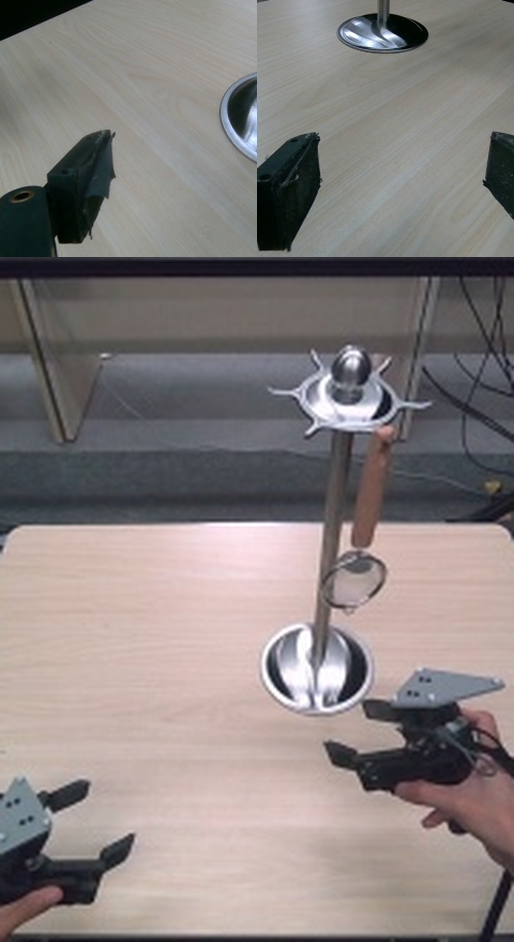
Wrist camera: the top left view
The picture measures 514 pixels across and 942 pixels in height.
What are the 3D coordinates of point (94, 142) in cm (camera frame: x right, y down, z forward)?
(-1.2, 0.5, 9.0)

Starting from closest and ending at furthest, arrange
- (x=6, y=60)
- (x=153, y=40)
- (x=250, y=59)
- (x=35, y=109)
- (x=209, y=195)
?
(x=209, y=195) < (x=250, y=59) < (x=35, y=109) < (x=153, y=40) < (x=6, y=60)

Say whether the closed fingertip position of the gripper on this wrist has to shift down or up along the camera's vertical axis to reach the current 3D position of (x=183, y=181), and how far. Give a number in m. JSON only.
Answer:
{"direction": "down", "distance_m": 0.042}

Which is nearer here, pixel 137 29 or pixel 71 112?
pixel 71 112

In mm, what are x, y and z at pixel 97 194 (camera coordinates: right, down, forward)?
(-10, 23, 82)

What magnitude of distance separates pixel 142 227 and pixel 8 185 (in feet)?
0.489

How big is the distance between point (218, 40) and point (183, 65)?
7.5 centimetres

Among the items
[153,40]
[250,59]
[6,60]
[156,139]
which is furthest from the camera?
[6,60]

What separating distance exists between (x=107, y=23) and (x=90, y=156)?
40.7 centimetres

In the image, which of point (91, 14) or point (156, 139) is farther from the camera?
point (91, 14)

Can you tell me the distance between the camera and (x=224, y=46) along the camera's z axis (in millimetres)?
315

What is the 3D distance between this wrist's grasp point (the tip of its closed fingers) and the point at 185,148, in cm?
12.5

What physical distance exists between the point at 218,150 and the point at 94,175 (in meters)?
0.169

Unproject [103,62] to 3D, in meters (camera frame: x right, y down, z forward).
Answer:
(-0.036, -0.099, 0.359)

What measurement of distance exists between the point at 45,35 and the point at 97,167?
43.9 centimetres

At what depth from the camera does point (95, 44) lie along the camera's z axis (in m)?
0.398

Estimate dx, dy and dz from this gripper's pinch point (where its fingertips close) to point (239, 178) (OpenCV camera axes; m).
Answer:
(0.071, 0.038, 0.085)

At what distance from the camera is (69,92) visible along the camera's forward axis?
33.3 centimetres

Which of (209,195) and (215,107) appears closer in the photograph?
(209,195)

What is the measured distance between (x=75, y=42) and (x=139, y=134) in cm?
24.6

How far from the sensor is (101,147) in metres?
0.088

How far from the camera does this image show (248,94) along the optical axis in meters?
0.242

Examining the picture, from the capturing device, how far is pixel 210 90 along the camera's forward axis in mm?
270

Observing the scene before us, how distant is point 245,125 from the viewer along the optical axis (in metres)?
0.219

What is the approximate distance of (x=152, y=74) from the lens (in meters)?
0.315

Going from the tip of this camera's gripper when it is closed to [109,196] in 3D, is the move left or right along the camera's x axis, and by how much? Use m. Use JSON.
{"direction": "left", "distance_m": 0.044}

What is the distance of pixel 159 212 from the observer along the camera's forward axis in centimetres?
19.8
